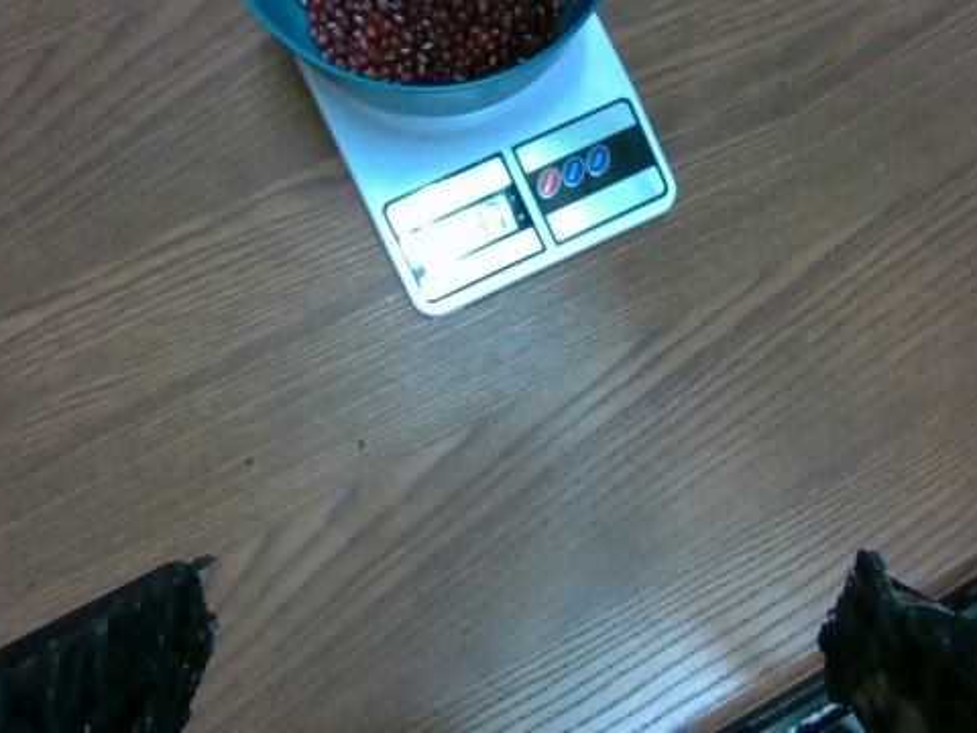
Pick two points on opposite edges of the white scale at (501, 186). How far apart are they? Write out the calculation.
Physical size ≈ 15.2 cm
Edges: (362, 195), (626, 73)
Apparent size = √((626 − 362)² + (195 − 73)²) = 291 px
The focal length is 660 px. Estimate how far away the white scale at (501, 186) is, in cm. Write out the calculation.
Depth = focal length × physical size ÷ apparent size = 660 × 15.2 ÷ 291 = 34.5 cm
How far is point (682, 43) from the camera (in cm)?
37.2
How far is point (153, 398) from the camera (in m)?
0.340
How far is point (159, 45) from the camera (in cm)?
35.3
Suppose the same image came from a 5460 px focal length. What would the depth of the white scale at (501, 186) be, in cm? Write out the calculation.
Depth = focal length × physical size ÷ apparent size = 5460 × 15.2 ÷ 291 = 285.2 cm
